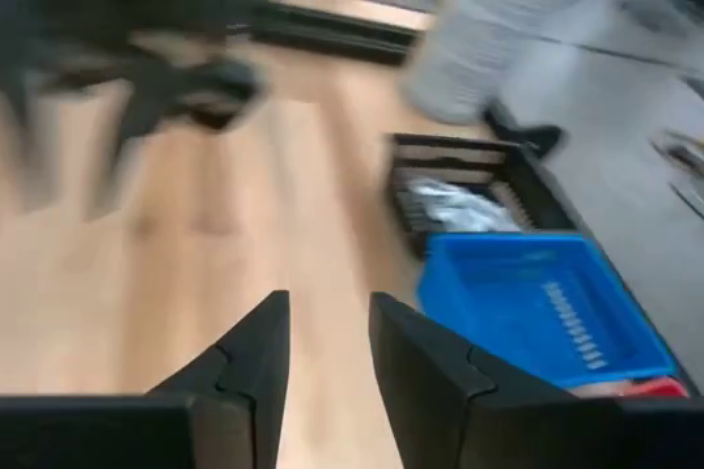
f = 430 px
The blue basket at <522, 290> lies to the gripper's right.
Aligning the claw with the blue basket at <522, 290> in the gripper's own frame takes 195 millimetres to the right and 122 millimetres down.
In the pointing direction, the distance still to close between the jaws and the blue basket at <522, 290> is 238 millimetres.
